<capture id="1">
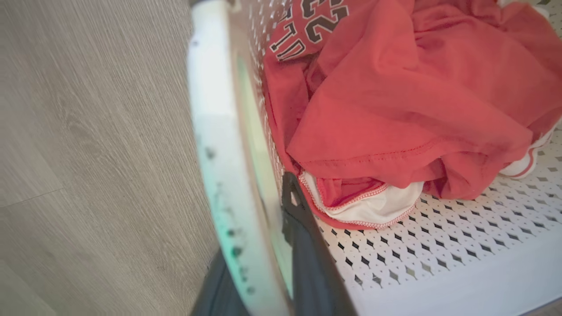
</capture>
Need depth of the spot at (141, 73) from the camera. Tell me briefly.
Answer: The depth of the spot at (141, 73) is 0.292 m.
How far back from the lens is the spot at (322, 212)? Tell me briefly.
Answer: The spot at (322, 212) sits 0.168 m from the camera.
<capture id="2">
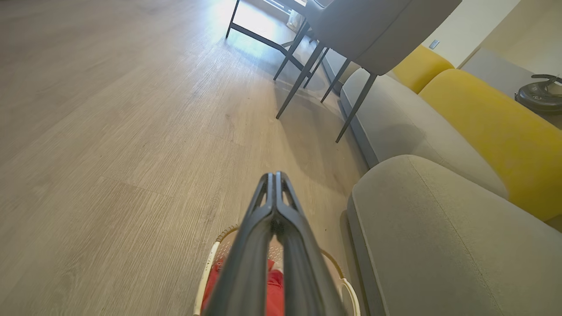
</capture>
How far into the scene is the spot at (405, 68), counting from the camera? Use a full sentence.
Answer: The image puts the spot at (405, 68) at a depth of 1.951 m.
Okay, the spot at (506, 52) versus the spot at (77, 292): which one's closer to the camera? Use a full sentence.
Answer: In the depth comparison of the spot at (506, 52) and the spot at (77, 292), the closer one is the spot at (77, 292).
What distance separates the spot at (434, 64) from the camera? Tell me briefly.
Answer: The scene depth at the spot at (434, 64) is 1.726 m.
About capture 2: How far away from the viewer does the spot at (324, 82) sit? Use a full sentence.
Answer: The camera sees the spot at (324, 82) at a depth of 1.948 m.
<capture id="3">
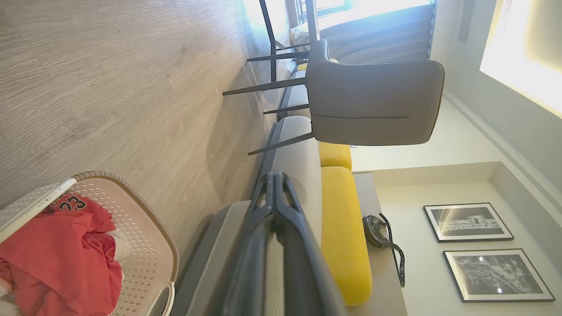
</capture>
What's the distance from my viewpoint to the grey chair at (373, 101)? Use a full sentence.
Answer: The camera is separated from the grey chair at (373, 101) by 0.929 m.
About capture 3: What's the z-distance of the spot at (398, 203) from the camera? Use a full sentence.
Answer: Measured from the camera, the spot at (398, 203) is 2.470 m away.
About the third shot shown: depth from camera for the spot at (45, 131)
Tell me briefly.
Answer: The scene depth at the spot at (45, 131) is 0.372 m.
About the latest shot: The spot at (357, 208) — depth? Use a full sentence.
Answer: Looking through the camera, the spot at (357, 208) is about 1.764 m away.
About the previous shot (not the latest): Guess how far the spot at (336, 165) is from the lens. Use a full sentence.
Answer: The image puts the spot at (336, 165) at a depth of 1.060 m.
